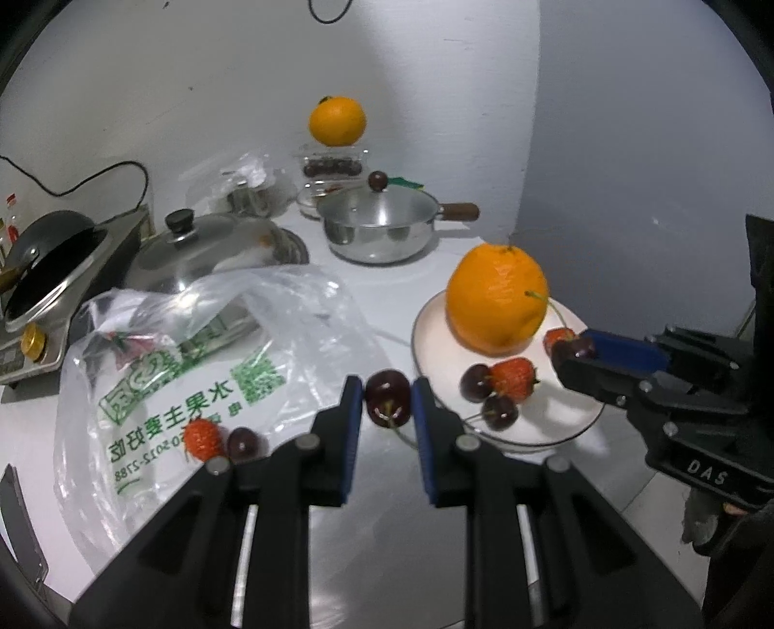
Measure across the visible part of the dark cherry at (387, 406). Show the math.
True span ≈ 2.5 cm
Opposite edges: (387, 369), (388, 428)
Apparent span = sqrt((388 - 387)^2 + (428 - 369)^2) = 59 px
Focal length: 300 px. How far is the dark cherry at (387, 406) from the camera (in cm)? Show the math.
Depth = focal length * true span / apparent span = 300 * 2.5 / 59 = 12.7 cm
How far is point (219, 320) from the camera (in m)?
0.238
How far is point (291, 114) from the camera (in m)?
0.475
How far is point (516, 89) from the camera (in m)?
0.547
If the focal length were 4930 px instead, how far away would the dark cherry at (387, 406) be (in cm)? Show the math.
Depth = focal length * true span / apparent span = 4930 * 2.5 / 59 = 208.9 cm
